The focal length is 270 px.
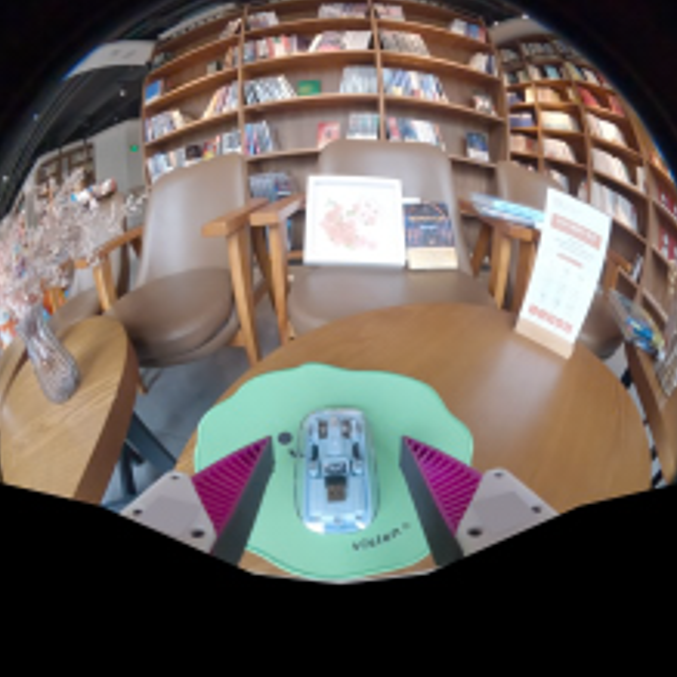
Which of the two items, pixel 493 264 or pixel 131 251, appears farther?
pixel 131 251

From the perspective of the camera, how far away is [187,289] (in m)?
0.71

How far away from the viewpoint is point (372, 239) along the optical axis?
761 millimetres

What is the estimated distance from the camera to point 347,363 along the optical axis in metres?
0.31

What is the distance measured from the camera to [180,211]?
781mm

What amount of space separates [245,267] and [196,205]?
1.320 feet

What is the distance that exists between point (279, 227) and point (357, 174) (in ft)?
1.17

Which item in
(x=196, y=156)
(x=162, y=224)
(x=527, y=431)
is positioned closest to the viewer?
(x=527, y=431)

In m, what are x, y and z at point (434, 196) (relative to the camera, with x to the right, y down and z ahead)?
(0.314, -0.467, 0.761)

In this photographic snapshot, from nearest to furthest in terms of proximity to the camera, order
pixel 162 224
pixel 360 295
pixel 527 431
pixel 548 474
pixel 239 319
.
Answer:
pixel 548 474, pixel 527 431, pixel 360 295, pixel 239 319, pixel 162 224

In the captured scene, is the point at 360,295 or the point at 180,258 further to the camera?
the point at 180,258

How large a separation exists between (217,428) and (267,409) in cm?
5.4

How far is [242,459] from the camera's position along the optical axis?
117mm

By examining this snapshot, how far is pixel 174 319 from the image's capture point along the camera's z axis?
57.5 cm

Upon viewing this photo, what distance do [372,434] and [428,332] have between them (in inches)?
6.94

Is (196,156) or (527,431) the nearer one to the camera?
(527,431)

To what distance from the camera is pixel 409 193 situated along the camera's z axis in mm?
769

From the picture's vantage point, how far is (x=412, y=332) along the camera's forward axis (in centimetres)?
34.8

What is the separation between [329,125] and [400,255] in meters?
1.44

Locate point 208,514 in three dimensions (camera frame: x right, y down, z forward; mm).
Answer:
(-46, 62, 71)

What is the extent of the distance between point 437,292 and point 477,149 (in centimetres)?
157.1

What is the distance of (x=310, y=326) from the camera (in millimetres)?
555

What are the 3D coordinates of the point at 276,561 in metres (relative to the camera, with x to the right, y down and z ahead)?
(-0.045, 0.159, 0.139)
